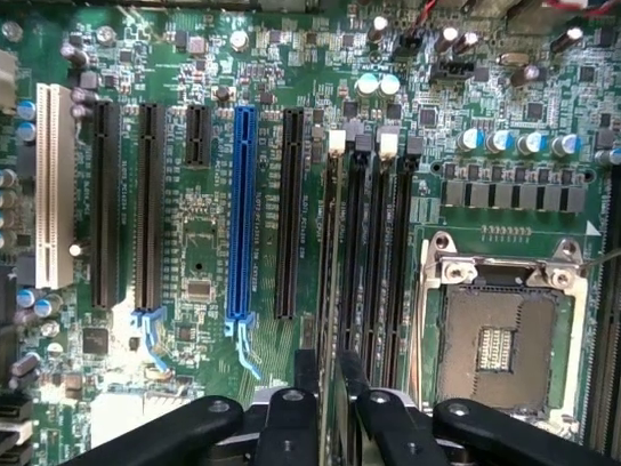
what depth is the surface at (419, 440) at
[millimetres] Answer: 88 mm
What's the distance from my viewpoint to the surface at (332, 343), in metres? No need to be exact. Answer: 0.20 m
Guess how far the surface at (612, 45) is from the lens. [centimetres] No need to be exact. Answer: 20 cm
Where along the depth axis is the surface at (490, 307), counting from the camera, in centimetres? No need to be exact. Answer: 20 cm
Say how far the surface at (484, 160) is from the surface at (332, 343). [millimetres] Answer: 104 mm
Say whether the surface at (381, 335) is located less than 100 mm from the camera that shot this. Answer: no
